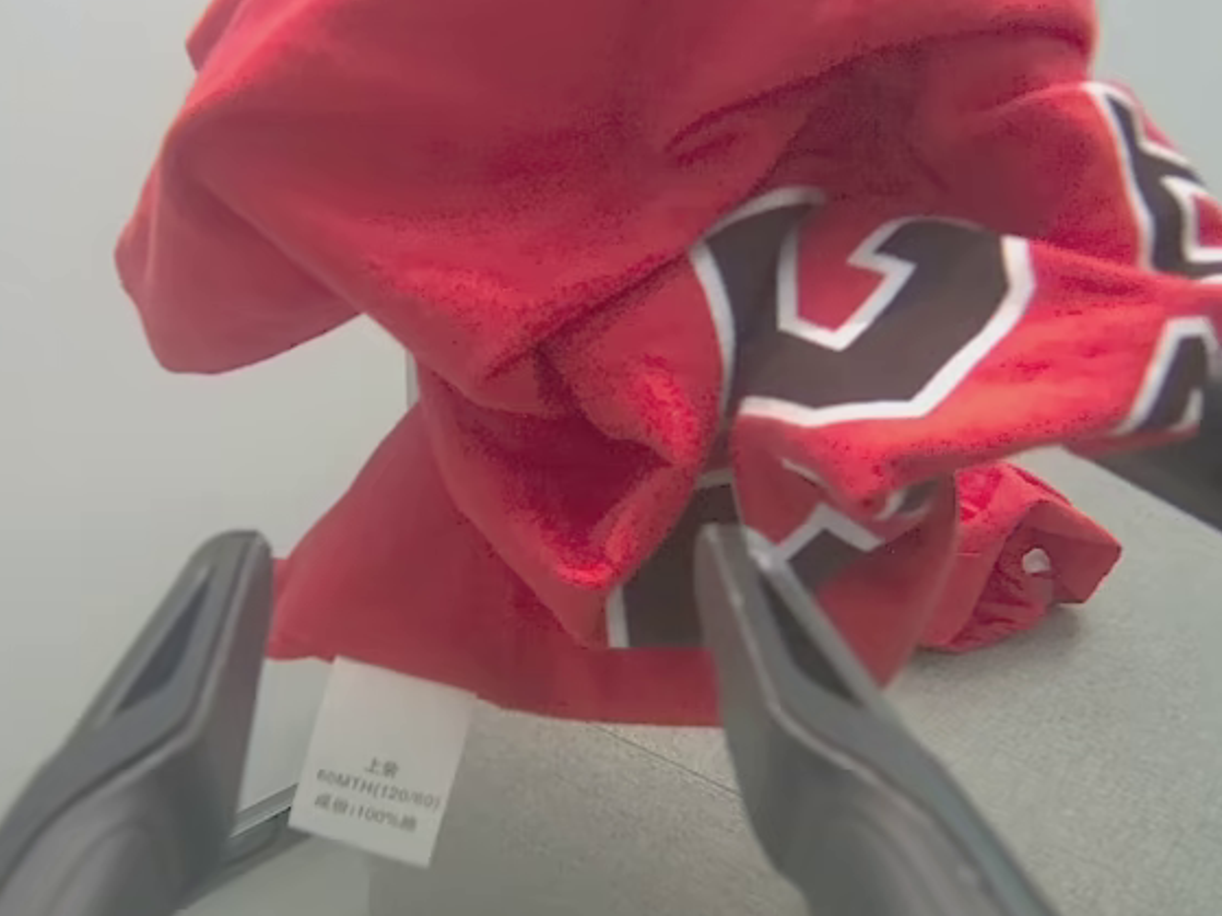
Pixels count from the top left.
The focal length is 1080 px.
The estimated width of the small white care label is 23 millimeters.
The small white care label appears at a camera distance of 167 millimeters.
